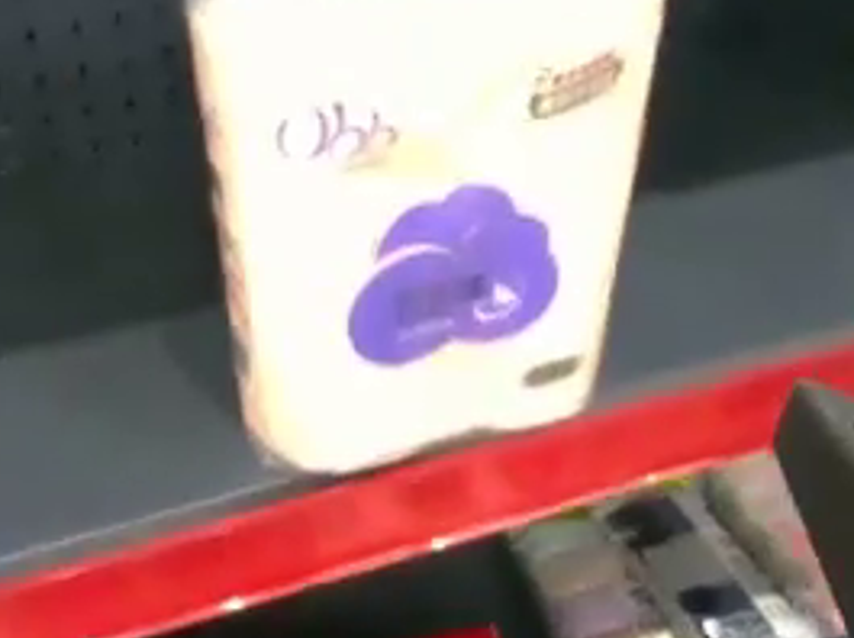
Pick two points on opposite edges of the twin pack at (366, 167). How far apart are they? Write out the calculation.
Actual size ≈ 15.7 cm
Edges: (211, 167), (636, 167)
Size in the image = 636 - 211 = 425 px
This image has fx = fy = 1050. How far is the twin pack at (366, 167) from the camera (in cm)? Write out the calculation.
Distance from the camera = focal length · actual size / size in the image = 1050 · 15.7 / 425 = 38.8 cm
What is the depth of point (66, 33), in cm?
58.1
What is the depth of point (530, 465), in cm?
45.8
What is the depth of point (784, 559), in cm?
87.8
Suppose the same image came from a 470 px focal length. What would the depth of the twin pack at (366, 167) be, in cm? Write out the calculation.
Distance from the camera = focal length · actual size / size in the image = 470 · 15.7 / 425 = 17.4 cm
